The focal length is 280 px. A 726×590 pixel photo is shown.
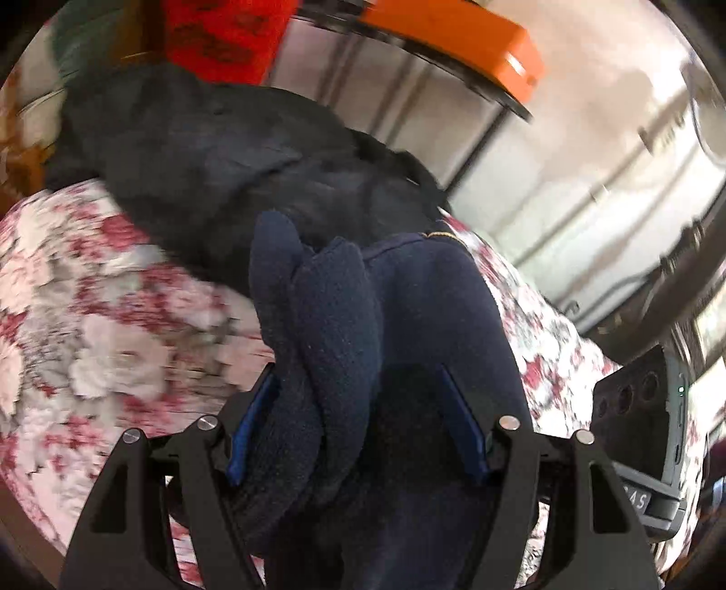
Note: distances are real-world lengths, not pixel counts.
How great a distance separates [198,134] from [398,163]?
288mm

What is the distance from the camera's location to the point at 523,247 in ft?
2.814

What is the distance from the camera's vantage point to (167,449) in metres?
0.061

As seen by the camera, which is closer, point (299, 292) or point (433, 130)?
point (299, 292)

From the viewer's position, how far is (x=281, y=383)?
0.311 feet

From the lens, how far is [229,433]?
69 mm

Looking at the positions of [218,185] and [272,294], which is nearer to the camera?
[272,294]

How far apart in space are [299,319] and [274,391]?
28 mm

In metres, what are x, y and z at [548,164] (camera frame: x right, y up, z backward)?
(0.585, 0.415, -0.653)

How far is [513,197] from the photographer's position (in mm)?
773

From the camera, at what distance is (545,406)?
1.214ft

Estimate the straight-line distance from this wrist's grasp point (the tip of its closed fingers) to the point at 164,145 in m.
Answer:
0.272

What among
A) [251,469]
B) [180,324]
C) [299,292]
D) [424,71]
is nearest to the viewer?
[251,469]

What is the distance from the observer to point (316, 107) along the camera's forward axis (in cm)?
40.3

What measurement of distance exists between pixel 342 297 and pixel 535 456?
0.263 feet

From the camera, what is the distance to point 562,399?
397 millimetres

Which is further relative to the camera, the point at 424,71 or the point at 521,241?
the point at 521,241

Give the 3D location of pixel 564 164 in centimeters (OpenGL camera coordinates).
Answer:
(63.5, 41.5, -62.5)

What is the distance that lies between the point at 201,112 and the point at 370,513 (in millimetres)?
366

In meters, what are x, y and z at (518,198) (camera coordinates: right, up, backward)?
(0.518, 0.327, -0.768)

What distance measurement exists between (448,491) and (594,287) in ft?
3.713

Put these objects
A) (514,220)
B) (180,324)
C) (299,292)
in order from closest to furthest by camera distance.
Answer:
(299,292)
(180,324)
(514,220)

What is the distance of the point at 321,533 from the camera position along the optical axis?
0.073 meters

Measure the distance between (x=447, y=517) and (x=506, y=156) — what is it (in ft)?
3.025

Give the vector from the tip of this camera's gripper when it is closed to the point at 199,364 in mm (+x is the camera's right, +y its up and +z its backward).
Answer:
(-126, -18, -59)

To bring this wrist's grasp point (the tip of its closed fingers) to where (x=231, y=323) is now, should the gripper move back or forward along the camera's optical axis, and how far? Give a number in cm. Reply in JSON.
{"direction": "forward", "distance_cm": 9.6}

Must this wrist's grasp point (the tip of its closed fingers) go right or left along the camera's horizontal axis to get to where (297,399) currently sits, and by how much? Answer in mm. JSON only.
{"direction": "left", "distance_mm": 21}
